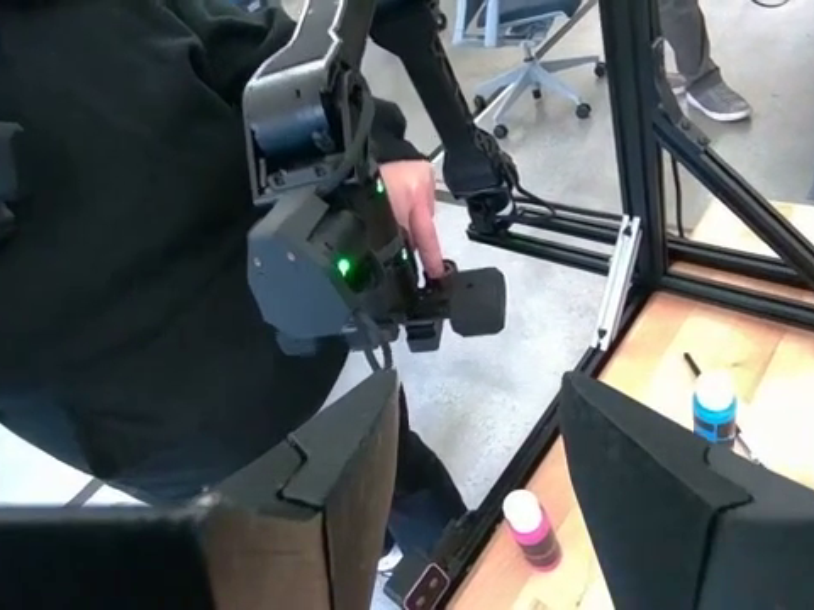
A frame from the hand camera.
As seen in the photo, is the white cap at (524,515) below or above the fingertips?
In the photo, the white cap at (524,515) is below the fingertips.
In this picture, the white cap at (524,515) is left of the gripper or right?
I'd say right.
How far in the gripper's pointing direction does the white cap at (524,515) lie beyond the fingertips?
Something like 24.4 cm.
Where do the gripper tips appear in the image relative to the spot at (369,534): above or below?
In the image, the gripper tips are above the spot at (369,534).
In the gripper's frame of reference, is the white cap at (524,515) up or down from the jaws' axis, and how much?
You'd move 25.1 cm down.
